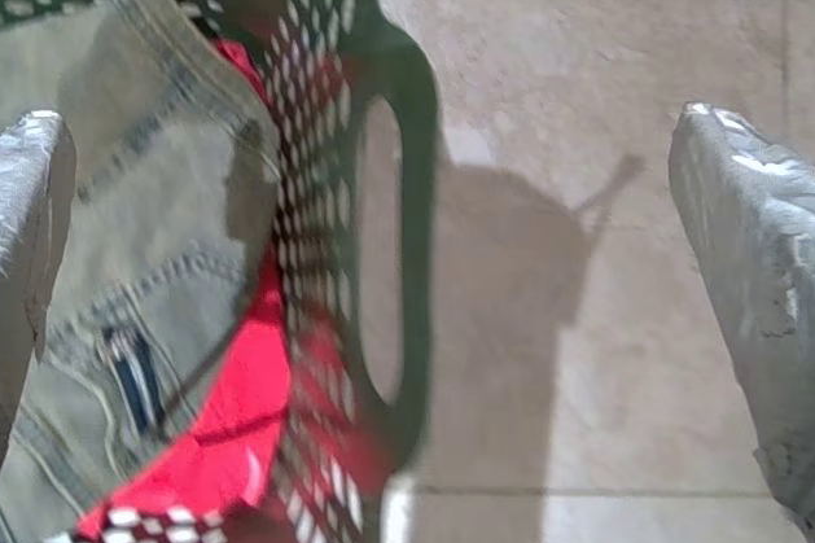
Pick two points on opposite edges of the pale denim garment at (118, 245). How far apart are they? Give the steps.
Physical size ≈ 26.7 cm
Edges: (84, 12), (151, 461)
Size in pixels = √((151 − 84)² + (461 − 12)²) = 454 px
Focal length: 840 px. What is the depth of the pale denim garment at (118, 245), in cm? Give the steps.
Distance from the camera = focal length × physical size ÷ size in pixels = 840 × 26.7 ÷ 454 = 49.4 cm
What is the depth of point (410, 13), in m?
0.670
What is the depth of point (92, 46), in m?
0.489
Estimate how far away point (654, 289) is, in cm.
66.2
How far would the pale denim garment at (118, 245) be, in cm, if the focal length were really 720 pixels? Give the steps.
Distance from the camera = focal length × physical size ÷ size in pixels = 720 × 26.7 ÷ 454 = 42.3 cm
